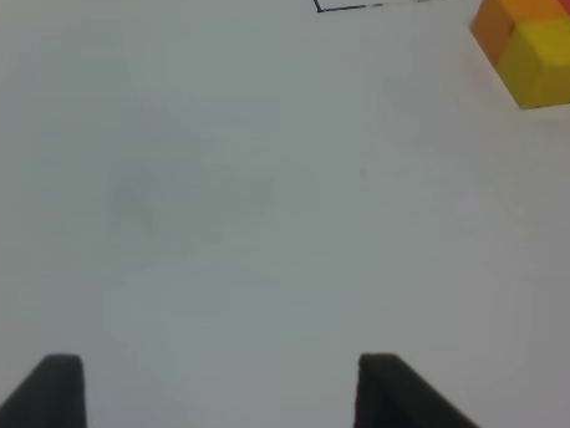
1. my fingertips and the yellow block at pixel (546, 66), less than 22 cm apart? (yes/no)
no
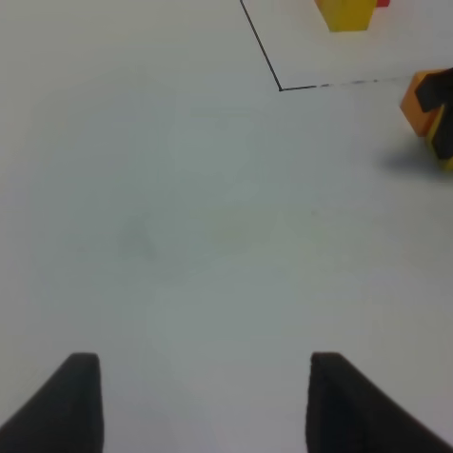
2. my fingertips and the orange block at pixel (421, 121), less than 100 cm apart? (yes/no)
yes
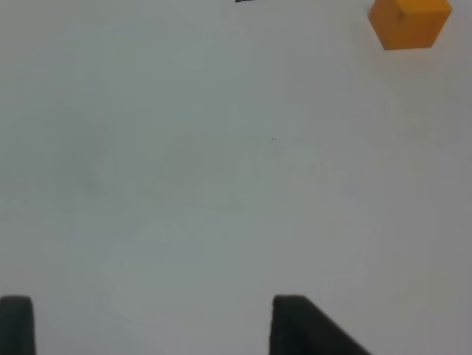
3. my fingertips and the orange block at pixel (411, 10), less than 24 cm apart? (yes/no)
no
